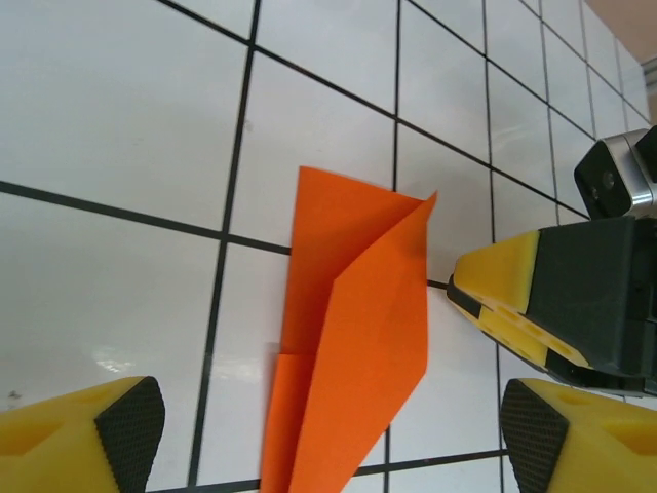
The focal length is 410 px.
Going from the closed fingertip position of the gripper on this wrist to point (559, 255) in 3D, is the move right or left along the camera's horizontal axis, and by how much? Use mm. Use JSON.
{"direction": "right", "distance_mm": 92}

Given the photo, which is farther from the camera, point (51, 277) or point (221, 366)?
point (221, 366)

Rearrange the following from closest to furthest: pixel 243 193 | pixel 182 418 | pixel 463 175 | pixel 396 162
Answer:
pixel 182 418, pixel 243 193, pixel 396 162, pixel 463 175

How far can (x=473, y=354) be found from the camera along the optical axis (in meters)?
0.260

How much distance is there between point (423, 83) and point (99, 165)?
214 millimetres

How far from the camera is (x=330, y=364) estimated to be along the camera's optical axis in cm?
18.8

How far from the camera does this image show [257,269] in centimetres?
18.3

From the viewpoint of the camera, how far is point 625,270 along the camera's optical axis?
15.2 cm

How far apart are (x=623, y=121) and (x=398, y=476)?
0.533 metres

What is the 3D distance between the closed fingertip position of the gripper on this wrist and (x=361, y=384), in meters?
0.113

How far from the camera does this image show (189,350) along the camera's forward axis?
160 millimetres

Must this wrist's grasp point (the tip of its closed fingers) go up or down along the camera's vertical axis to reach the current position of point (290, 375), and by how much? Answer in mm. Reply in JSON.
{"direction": "down", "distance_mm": 22}

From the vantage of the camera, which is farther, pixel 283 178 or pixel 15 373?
pixel 283 178

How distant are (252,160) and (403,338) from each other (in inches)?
4.89

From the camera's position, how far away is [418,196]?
0.835 feet

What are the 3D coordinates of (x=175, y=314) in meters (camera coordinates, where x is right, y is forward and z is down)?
(-0.060, 0.159, 0.026)

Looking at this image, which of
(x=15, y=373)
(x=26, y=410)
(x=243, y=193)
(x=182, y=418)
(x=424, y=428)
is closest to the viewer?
(x=26, y=410)

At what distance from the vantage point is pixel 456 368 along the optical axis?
24.8 cm

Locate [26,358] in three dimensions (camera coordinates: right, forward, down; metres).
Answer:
(-0.097, 0.130, 0.036)

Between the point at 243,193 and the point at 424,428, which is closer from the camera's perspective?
the point at 243,193

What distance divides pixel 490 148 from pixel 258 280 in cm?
22.5

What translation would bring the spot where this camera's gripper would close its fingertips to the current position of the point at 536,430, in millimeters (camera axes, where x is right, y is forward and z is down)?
(41, -13, 2)

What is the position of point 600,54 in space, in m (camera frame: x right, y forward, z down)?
(0.342, 0.503, -0.243)

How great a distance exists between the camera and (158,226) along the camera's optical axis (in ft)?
0.529

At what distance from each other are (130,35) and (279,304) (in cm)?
13.1

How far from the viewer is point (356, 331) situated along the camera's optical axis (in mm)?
201

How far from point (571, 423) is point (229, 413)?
0.131 m
